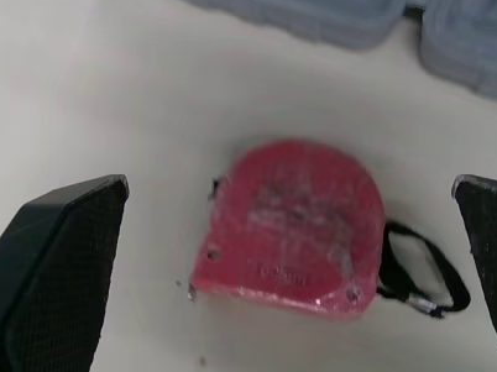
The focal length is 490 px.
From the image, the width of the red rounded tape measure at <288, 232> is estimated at 5.5 centimeters.
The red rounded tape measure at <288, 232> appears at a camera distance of 15.3 centimeters.
